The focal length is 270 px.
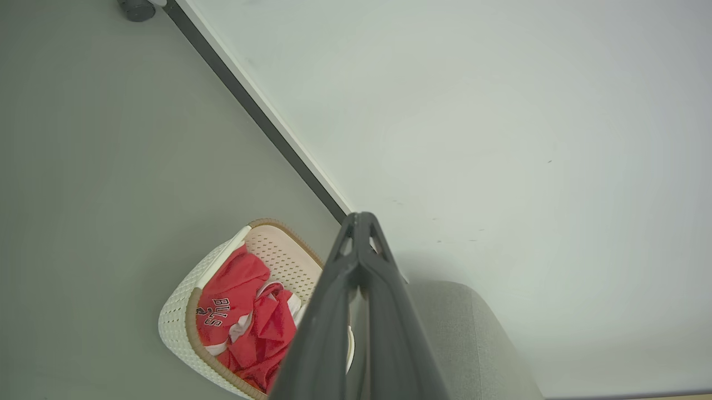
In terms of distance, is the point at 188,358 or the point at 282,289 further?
the point at 282,289

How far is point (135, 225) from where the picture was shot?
40.2cm

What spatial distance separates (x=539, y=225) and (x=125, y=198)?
92.3cm

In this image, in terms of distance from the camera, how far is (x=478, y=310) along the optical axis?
0.688m

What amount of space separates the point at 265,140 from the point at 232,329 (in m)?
0.458

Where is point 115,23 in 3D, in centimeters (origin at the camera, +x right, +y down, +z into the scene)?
(-43.3, -34.0, 45.6)

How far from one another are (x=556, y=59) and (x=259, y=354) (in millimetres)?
762

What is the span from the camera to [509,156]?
2.055ft

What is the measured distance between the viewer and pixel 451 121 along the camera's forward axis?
0.601 meters

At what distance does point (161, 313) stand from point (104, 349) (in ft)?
0.246

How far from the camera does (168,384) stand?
0.374 meters

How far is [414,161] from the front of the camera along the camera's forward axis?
0.679 meters

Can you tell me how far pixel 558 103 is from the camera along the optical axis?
1.759ft

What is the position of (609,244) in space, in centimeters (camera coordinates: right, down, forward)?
(71.3, 9.3, 72.6)

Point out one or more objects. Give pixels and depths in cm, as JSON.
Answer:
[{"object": "basket", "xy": [177, 316], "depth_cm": 35.3}]

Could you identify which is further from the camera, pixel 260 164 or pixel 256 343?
pixel 260 164

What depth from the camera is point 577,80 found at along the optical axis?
1.657ft

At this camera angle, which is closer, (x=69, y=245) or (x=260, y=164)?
(x=69, y=245)
